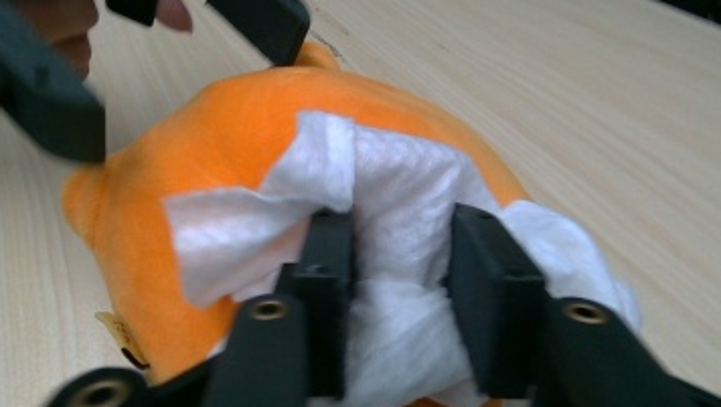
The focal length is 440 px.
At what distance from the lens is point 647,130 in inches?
11.19

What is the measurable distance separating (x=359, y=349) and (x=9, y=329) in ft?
0.558

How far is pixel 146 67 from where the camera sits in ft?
1.026

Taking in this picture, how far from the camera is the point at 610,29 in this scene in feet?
1.272

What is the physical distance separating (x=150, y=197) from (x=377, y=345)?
0.061 metres

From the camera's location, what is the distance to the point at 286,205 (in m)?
0.088

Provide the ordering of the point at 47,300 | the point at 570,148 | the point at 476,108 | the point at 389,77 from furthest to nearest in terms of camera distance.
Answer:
the point at 389,77 > the point at 476,108 > the point at 570,148 > the point at 47,300

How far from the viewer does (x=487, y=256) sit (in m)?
0.074

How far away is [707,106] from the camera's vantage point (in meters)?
0.308

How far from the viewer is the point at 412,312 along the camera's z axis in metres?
0.084

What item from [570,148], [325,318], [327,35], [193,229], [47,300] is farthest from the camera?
[327,35]

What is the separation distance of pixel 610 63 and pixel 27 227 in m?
0.400

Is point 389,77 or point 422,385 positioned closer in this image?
point 422,385

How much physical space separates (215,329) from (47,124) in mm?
56

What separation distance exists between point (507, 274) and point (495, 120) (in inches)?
9.22

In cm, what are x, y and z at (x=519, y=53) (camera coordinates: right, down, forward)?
(12.6, -11.9, 34.9)

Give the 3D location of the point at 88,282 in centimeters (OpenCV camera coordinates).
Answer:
(-11.8, 3.4, 18.8)

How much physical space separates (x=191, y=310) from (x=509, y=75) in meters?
0.297

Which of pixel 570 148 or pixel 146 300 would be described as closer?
pixel 146 300

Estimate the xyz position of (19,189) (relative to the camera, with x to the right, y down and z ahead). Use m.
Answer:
(-0.177, -0.007, 0.225)

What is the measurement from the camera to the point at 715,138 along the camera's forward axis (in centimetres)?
28.2

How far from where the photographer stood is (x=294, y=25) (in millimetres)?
143

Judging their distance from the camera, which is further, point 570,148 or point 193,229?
point 570,148
